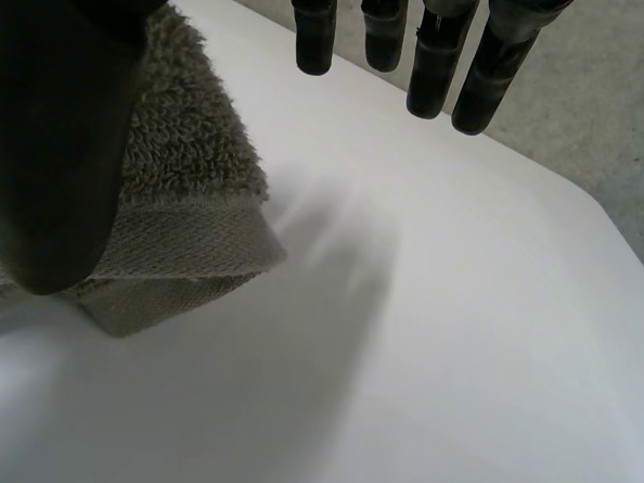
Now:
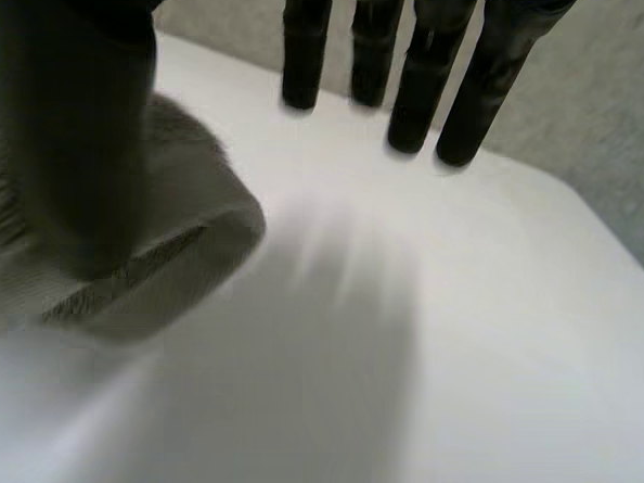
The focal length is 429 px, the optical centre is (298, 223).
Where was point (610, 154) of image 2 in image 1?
[642, 174]
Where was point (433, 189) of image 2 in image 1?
[470, 187]
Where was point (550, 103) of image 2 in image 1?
[592, 115]
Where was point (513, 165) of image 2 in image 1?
[544, 172]
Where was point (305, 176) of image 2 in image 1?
[353, 159]
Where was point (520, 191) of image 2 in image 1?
[551, 200]
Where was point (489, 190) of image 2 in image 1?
[522, 195]
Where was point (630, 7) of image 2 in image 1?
out of view
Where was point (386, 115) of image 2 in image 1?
hidden
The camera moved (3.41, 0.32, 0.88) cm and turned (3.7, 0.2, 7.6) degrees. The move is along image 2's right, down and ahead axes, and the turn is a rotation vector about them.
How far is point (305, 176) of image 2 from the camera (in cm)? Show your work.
In image 1: (353, 159)
Lens distortion: small
With the camera's turn undone = (353, 159) rotated by (-3.7, -0.2, -7.6) degrees = (344, 180)
Disparity in x = 344 − 305 = 39 px
Pixels from centre = 344 − 298 = 46 px
Depth = (focal length × move right − pixels from centre × move ahead) ÷ disparity = (429 × 3.41 − 46 × 0.88) ÷ 39 = (1462.89 − 40.48) ÷ 39 = 1422.41 ÷ 39 = 36.5 cm
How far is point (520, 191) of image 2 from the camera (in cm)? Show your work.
In image 1: (551, 200)
Lens distortion: small
With the camera's turn undone = (551, 200) rotated by (-3.7, -0.2, -7.6) degrees = (545, 195)
Disparity in x = 545 − 520 = 25 px
Pixels from centre = 545 − 298 = 247 px
Depth = (focal length × move right − pixels from centre × move ahead) ÷ disparity = (429 × 3.41 − 247 × 0.88) ÷ 25 = (1462.89 − 217.36) ÷ 25 = 1245.53 ÷ 25 = 49.8 cm
